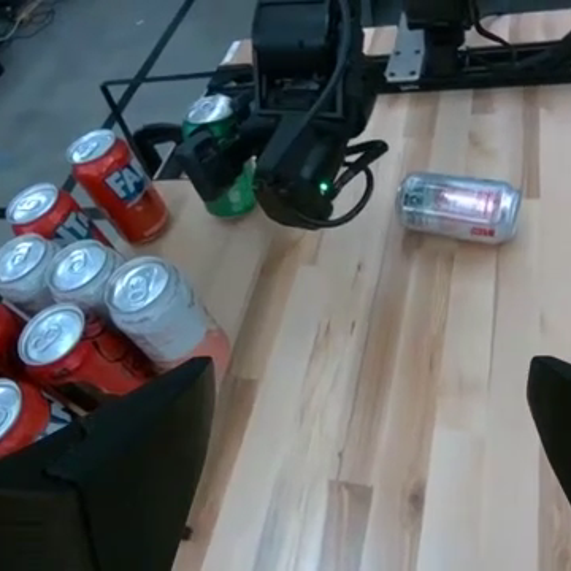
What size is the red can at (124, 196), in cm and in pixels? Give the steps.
Actual size ≈ 12.9 cm
Edges: (84, 136), (152, 238)
Size in the image = sqrt((152 - 84)^2 + (238 - 136)^2) = 123 px
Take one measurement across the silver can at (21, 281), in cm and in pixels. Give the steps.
Actual size ≈ 6.7 cm
Edges: (18, 308), (27, 236)
Size in the image = sqrt((27 - 18)^2 + (308 - 236)^2) = 73 px
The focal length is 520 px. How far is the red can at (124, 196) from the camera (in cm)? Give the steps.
Depth = focal length * actual size / size in the image = 520 * 12.9 / 123 = 54.5 cm
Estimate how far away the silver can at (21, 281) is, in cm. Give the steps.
Depth = focal length * actual size / size in the image = 520 * 6.7 / 73 = 47.7 cm
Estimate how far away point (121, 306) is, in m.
0.401
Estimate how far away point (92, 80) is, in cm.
265.6
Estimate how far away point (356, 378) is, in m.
0.502
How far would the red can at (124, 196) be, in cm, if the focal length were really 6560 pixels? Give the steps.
Depth = focal length * actual size / size in the image = 6560 * 12.9 / 123 = 688.0 cm
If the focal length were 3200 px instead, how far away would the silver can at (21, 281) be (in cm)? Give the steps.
Depth = focal length * actual size / size in the image = 3200 * 6.7 / 73 = 293.7 cm
